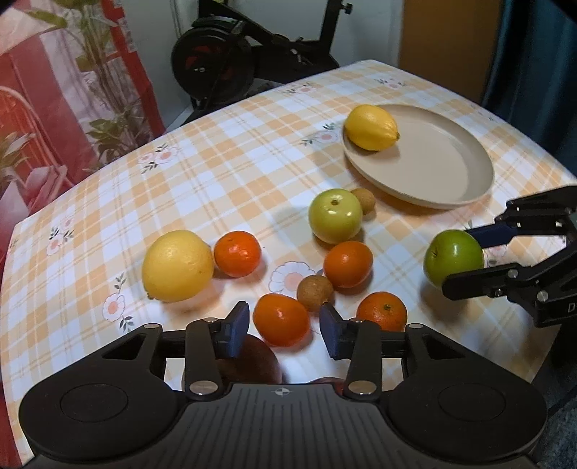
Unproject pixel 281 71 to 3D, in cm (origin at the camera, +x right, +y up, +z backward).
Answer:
(-0.8, 83.5, -111.5)

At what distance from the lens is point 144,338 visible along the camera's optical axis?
8.5 cm

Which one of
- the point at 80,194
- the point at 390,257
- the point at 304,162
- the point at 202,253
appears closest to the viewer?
the point at 202,253

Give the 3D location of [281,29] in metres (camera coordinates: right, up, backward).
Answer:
(-0.005, 1.133, -1.095)

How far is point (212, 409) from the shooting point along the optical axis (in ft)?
0.166

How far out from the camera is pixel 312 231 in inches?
9.00

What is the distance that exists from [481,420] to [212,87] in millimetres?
1501

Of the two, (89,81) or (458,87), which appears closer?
(89,81)

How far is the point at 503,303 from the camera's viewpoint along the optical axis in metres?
0.184

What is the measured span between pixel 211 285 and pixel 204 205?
0.329 feet

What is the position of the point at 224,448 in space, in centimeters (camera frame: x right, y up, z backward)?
(-1.1, -3.8, -3.9)

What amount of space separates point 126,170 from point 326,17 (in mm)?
1027

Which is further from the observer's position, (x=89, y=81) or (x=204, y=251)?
(x=89, y=81)

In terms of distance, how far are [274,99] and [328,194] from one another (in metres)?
0.292

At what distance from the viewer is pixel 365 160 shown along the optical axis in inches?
11.55

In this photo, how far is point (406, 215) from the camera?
0.824 ft

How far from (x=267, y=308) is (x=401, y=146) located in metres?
0.262

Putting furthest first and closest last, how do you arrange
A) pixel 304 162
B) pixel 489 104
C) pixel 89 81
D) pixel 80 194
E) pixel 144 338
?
pixel 489 104 → pixel 89 81 → pixel 80 194 → pixel 304 162 → pixel 144 338

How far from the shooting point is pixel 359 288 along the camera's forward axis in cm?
21.5

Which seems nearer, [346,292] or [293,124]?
[346,292]

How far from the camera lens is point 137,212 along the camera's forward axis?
0.293 meters

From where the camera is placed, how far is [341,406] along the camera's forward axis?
52mm

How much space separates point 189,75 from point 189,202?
126.9 centimetres
